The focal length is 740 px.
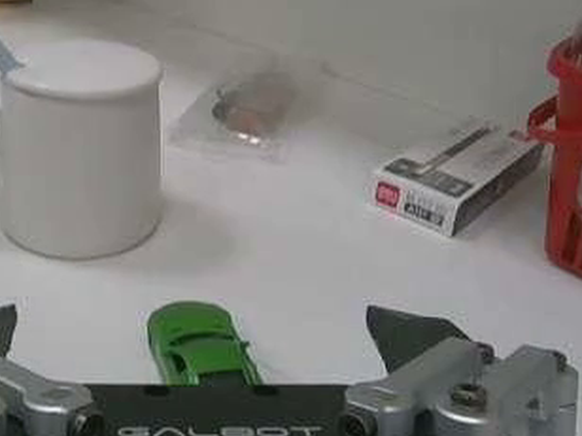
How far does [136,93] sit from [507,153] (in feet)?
0.89

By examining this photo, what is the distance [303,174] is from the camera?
506 mm

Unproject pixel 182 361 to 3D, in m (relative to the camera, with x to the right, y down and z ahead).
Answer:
(-0.045, 0.058, 0.304)

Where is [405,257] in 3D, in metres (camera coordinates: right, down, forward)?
(0.062, 0.021, 0.432)

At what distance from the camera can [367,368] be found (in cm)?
34.5

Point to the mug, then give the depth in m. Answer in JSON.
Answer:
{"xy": [76, 148], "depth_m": 0.354}

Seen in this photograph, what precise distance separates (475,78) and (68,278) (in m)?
0.38

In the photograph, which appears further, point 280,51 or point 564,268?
point 280,51

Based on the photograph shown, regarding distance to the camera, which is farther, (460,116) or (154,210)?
(460,116)

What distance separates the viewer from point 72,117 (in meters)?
0.35

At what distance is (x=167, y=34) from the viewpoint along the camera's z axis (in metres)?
0.76

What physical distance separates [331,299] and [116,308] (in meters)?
0.11

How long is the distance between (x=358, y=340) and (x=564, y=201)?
0.468 ft

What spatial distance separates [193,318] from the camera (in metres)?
0.33

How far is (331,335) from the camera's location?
0.36 meters

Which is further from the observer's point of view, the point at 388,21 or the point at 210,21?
the point at 210,21

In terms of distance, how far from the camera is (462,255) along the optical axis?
440 mm

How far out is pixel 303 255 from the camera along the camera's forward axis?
42.0 cm
